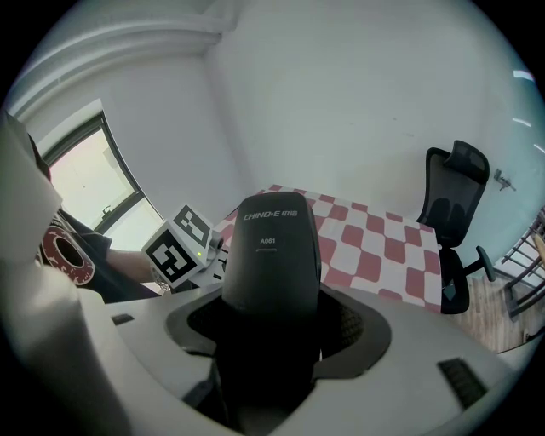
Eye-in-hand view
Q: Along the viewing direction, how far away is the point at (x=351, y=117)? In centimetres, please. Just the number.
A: 62.9
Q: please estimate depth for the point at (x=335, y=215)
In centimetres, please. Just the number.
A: 44.6
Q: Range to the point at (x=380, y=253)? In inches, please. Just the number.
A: 11.9
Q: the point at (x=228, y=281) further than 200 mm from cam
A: no
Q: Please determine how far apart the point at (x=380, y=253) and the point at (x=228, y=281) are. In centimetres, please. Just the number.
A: 40.8
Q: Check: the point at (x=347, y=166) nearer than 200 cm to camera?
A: yes
